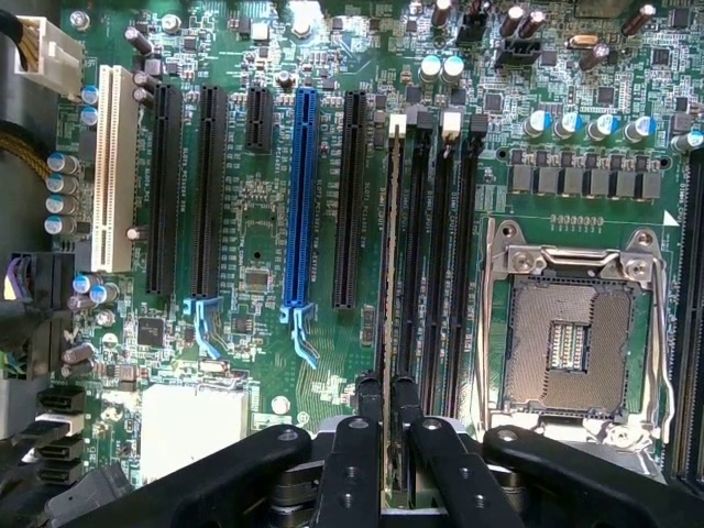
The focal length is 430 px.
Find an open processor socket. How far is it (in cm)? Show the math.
Location: (572, 342)
Opposite edges: (478, 330), (665, 341)
Span in pixels = sqrt((665 - 478)^2 + (341 - 330)^2) = 187 px
True span ≈ 7.7 cm
Depth = focal length * true span / span in pixels = 430 * 7.7 / 187 = 17.7 cm
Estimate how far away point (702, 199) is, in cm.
17.5
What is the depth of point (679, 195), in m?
0.178
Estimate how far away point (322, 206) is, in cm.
18.8
